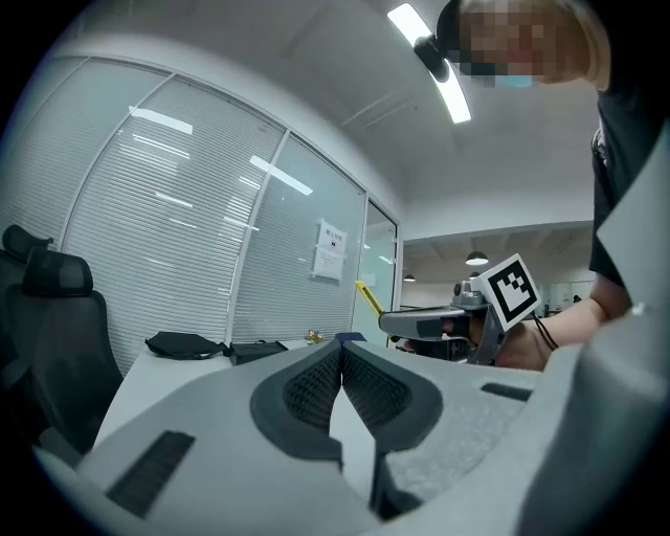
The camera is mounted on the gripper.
From where the picture was taken, the point at (446, 178) is about 206.4cm away.
The distance from the camera to the point at (416, 272) exceeds that to the point at (262, 325) by 502.4cm.
Looking through the camera, the point at (275, 339) is about 95.3cm away.
From the point at (268, 319) to the point at (262, 325) it is 5.2cm.
The range from the camera to the point at (337, 155) is 143.4cm.
From the viewpoint of this photo, the point at (261, 130) is 88.5cm away.
Measured in 3D, the distance from the point at (275, 339) to the point at (337, 155) is 175.0cm.
